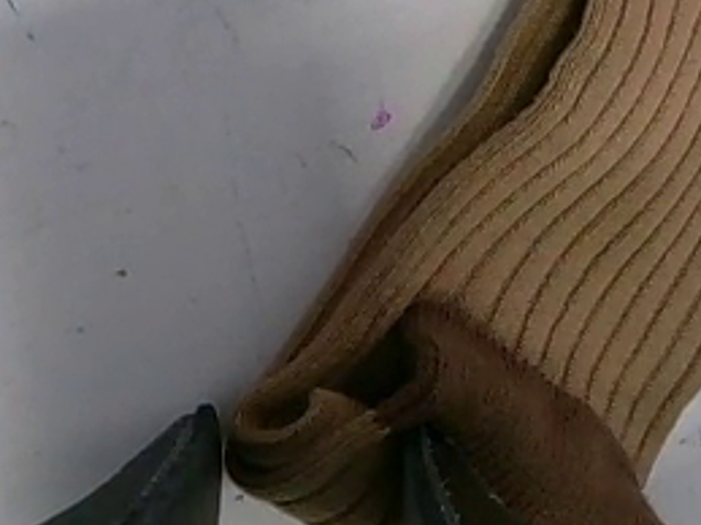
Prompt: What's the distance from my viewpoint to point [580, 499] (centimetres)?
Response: approx. 15.8 cm

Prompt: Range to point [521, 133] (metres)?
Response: approx. 0.150 m

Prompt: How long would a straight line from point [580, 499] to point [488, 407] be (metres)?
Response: approx. 0.023 m

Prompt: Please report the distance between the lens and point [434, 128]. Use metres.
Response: approx. 0.151 m

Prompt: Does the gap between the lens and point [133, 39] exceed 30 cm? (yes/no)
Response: no

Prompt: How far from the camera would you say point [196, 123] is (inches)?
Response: approx. 5.3 in

